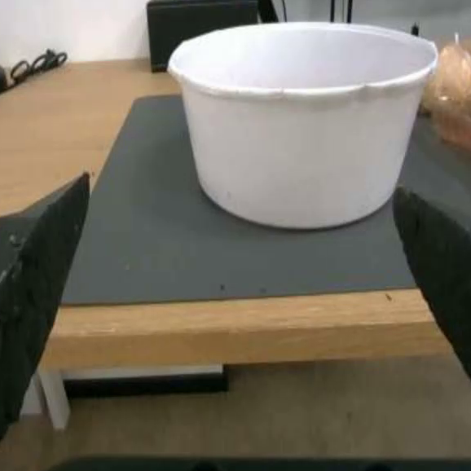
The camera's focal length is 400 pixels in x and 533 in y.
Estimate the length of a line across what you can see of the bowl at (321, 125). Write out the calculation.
Physical size ~ 17.5 cm
Opposite edges: (187, 125), (412, 125)
Size in pixels = 412 - 187 = 225 px
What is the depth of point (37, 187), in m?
0.399
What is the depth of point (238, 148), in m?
0.291
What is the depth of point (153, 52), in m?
0.719
